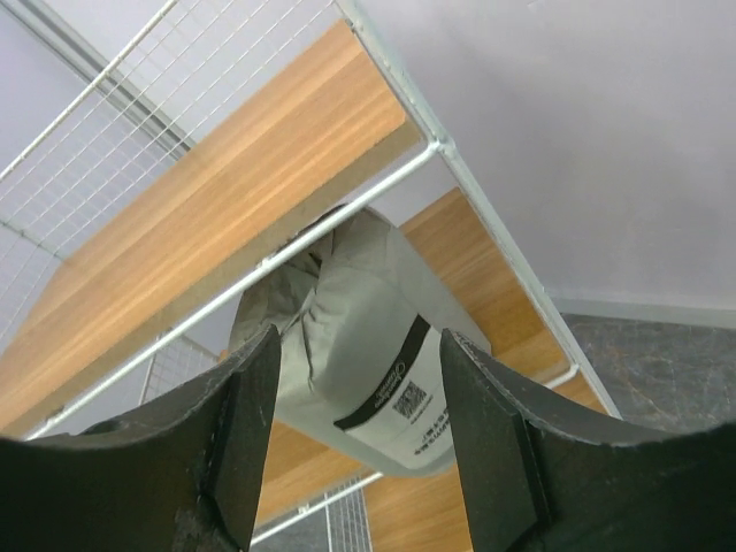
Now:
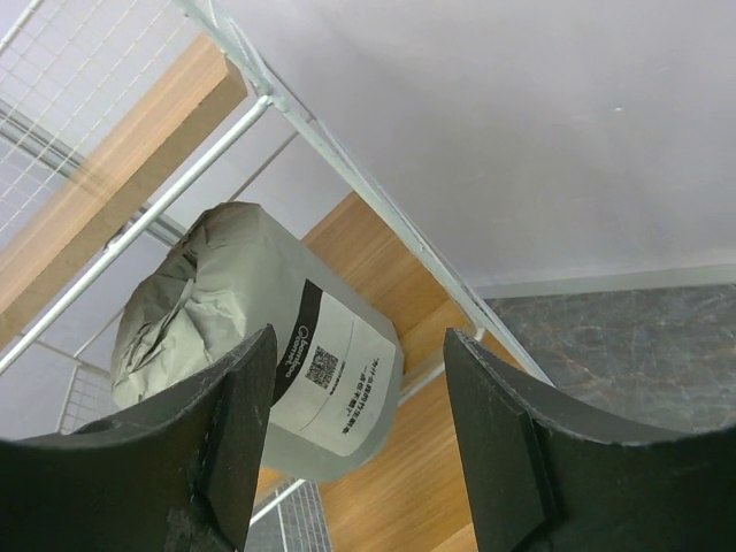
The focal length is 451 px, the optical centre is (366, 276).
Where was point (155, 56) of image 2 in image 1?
[264, 38]
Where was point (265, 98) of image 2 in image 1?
[437, 144]
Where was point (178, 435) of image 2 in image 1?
on the gripper
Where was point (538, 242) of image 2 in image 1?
[619, 264]
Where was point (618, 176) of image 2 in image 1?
[724, 213]
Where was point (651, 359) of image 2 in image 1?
[725, 403]
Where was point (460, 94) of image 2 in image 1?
[570, 111]
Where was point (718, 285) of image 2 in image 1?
out of view
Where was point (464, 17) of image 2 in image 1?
[594, 36]
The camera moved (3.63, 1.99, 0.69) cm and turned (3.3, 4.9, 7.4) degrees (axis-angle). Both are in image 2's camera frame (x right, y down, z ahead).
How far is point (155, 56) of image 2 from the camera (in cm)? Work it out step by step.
In image 1: (264, 38)
Lens distortion: small
Corrected for the turn = (264, 38) rotated by (-3.3, -4.9, -7.4) degrees = (198, 82)
Disparity in x = 198 - 155 = 43 px
Pixels from centre = 198 - 366 = -168 px
Depth = (focal length * move right - pixels from centre * move ahead) / disparity = (451 * 3.63 - (-168) * 0.69) / 43 = (1637.13 - (-115.92)) / 43 = 1753.05 / 43 = 40.8 cm
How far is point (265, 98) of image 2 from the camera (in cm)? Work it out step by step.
In image 1: (437, 144)
Lens distortion: small
Corrected for the turn = (437, 144) rotated by (-3.3, -4.9, -7.4) degrees = (382, 167)
Disparity in x = 382 - 265 = 117 px
Pixels from centre = 382 - 366 = 16 px
Depth = (focal length * move right - pixels from centre * move ahead) / disparity = (451 * 3.63 - 16 * 0.69) / 117 = (1637.13 - 11.04) / 117 = 1626.09 / 117 = 13.9 cm
